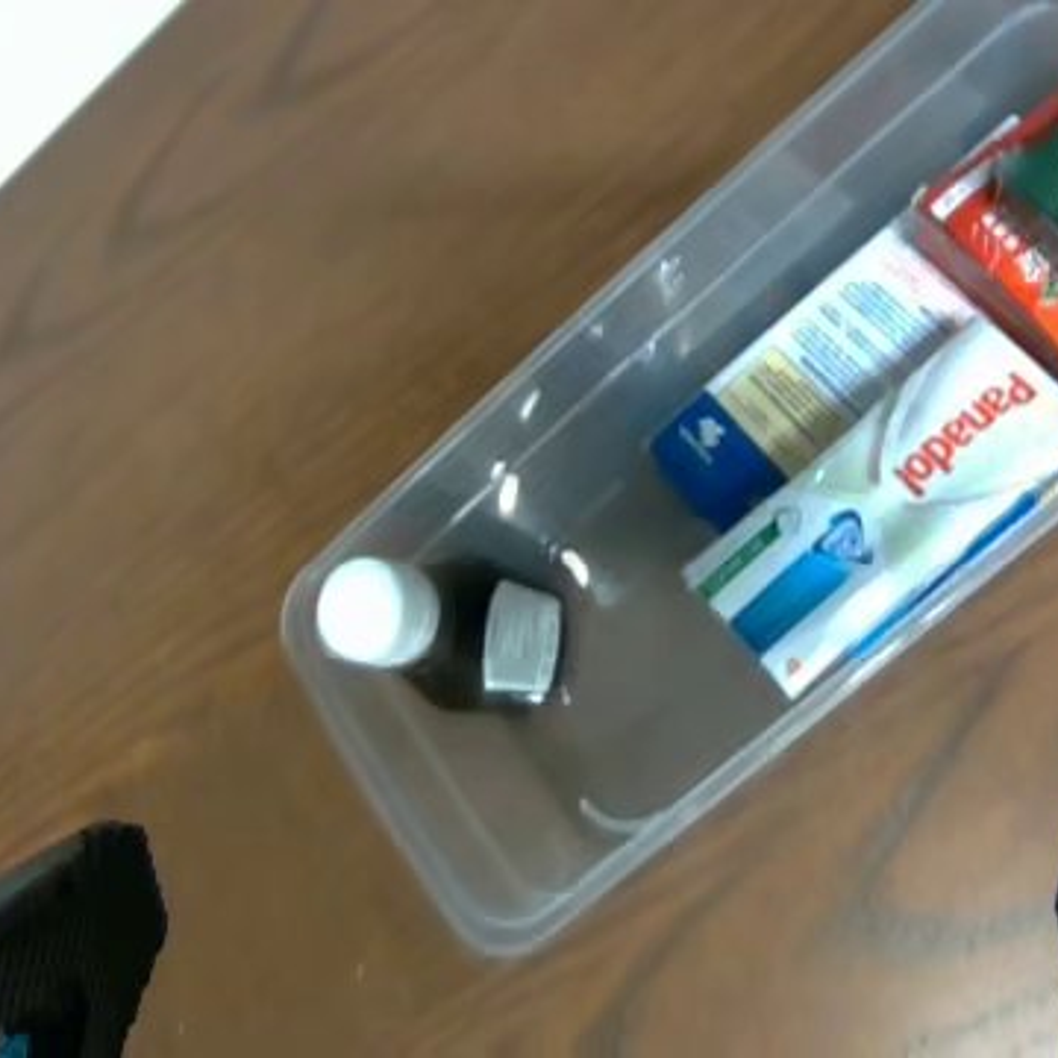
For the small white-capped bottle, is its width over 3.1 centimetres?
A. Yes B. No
A
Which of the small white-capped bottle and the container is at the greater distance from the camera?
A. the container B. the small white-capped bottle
A
